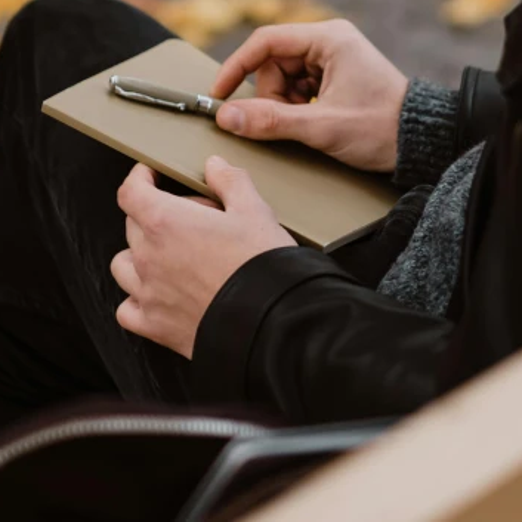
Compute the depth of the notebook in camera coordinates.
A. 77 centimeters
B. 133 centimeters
B. 133 centimeters
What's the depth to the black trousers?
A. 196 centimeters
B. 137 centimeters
B. 137 centimeters
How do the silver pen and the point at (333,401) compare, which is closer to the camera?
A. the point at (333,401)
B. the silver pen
A. the point at (333,401)
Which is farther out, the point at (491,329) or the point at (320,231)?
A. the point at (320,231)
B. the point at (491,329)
A. the point at (320,231)
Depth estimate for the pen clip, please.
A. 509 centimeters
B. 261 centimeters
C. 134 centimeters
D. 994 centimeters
C. 134 centimeters
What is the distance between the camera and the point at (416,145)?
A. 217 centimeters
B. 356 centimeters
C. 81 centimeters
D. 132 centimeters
D. 132 centimeters
